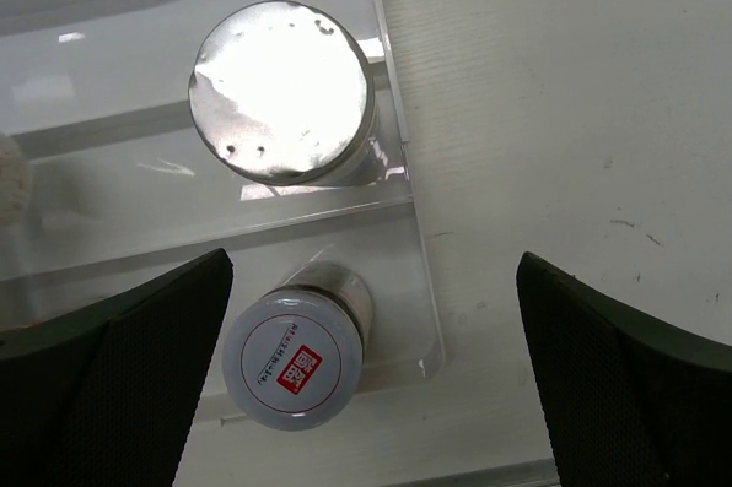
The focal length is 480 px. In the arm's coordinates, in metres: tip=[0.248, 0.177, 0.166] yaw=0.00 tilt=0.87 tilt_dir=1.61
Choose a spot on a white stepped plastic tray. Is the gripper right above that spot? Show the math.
White stepped plastic tray: pixel (102, 34)
Going straight down, the gripper lands at: (396, 233)
Error right in the picture ≈ -0.185 m
Error up in the picture ≈ 0.123 m
Picture right, in the arm's axes = (cos(yaw), sin(yaw)) = (cos(0.00), sin(0.00)) = (1.000, 0.000)
Picture up, in the arm's axes = (-sin(yaw), cos(yaw)) = (0.000, 1.000)
Move = error right × picture right + error up × picture up = -0.185 × (1.000, 0.000) + 0.123 × (0.000, 1.000) = (-0.185, 0.123) m
New position = tip + move = (0.248, 0.177) + (-0.185, 0.123) = (0.063, 0.300) m
Distance to move = √((-0.185)² + 0.123²) = 0.222 m
Lined up (within 0.02 m)? 0.222 ≥ 0.02, so no
